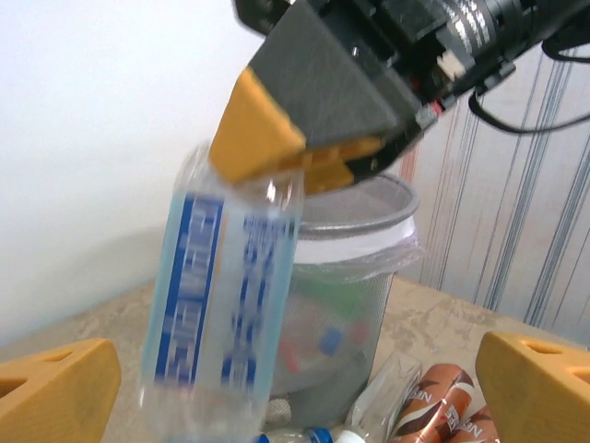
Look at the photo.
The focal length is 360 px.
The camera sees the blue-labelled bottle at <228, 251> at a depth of 14.1 centimeters.
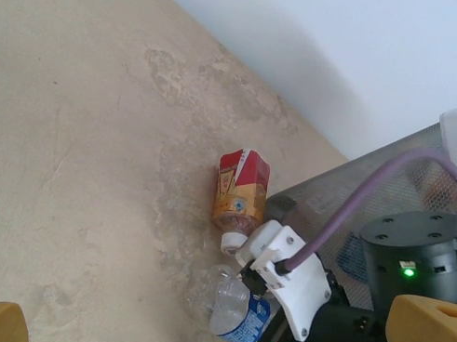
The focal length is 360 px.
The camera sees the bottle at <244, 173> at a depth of 43.1 centimeters.
